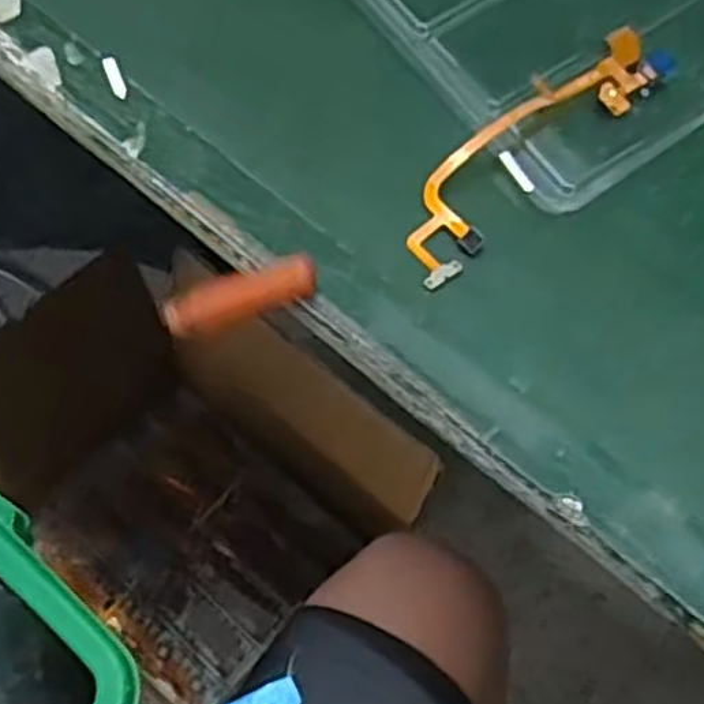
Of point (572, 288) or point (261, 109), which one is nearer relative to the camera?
point (572, 288)

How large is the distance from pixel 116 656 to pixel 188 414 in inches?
21.27

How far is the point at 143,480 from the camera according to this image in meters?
0.899

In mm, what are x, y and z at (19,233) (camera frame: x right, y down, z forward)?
(-239, -84, 688)

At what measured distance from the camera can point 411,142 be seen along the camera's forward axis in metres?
0.328

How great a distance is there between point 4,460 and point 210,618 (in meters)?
0.229

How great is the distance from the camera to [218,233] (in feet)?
1.015

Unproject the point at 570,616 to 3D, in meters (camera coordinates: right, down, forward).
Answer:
(0.233, 0.281, 0.944)

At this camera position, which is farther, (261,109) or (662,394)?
(261,109)

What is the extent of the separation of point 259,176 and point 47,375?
527 mm

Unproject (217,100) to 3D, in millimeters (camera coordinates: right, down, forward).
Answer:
(-47, -88, 332)

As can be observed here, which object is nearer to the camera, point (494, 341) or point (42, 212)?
point (494, 341)

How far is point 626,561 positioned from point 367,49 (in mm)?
206

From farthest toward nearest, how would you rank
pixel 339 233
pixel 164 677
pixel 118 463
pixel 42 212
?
pixel 118 463, pixel 164 677, pixel 42 212, pixel 339 233

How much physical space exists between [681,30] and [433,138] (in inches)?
4.30

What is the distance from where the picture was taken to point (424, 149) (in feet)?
1.071

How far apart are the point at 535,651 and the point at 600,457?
737 mm

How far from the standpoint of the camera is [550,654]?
937 mm

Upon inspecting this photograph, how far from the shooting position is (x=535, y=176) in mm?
320

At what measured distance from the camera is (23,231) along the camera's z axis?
2.261ft

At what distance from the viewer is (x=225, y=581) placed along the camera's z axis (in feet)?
2.815

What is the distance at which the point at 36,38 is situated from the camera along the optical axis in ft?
1.124

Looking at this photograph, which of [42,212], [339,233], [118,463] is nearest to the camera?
[339,233]
